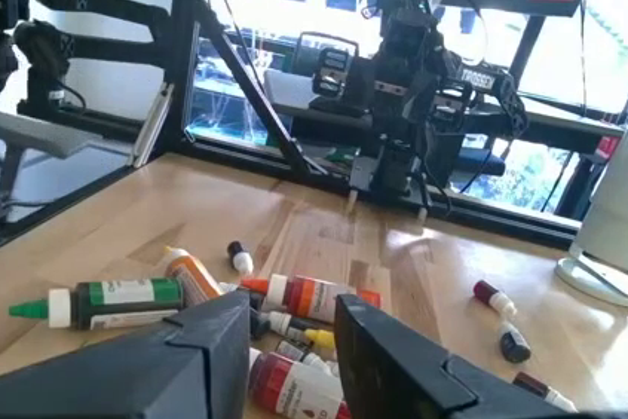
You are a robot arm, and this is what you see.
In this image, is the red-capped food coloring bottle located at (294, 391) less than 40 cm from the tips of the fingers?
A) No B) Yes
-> B)
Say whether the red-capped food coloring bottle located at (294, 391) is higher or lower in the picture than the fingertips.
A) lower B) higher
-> A)
